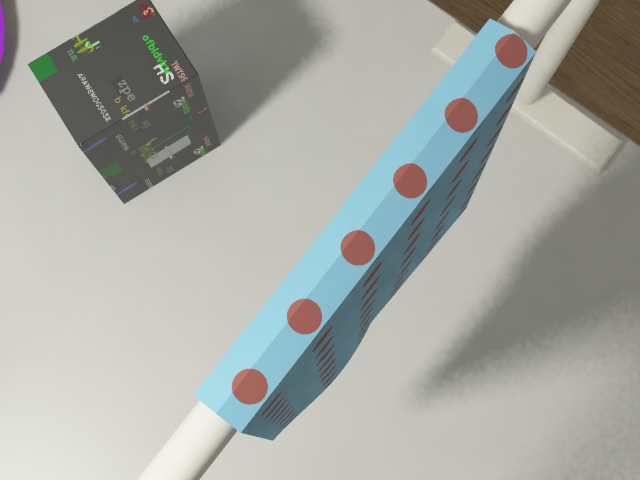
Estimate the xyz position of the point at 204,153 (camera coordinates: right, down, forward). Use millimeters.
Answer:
(-89, -66, 865)

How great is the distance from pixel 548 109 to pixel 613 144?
2.20 inches

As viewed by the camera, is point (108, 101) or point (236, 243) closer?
point (108, 101)

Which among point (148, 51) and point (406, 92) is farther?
point (406, 92)

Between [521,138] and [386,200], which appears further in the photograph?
[521,138]

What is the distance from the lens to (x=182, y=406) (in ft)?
2.741

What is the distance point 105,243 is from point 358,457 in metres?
0.249

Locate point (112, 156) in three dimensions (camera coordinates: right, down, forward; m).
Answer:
(-0.138, -0.056, 0.750)

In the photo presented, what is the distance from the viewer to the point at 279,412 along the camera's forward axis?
533 millimetres

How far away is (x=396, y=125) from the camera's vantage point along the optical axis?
2.870ft

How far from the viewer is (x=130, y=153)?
766mm

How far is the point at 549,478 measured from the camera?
0.826 meters

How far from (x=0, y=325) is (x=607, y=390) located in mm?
456

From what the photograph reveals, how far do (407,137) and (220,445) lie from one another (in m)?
0.137

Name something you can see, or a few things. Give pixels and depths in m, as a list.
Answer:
- box (129, 99): 0.703 m

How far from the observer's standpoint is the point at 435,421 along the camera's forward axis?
83.4 cm

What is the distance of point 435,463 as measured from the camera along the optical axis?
0.828 metres

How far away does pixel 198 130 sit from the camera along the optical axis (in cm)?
80.7
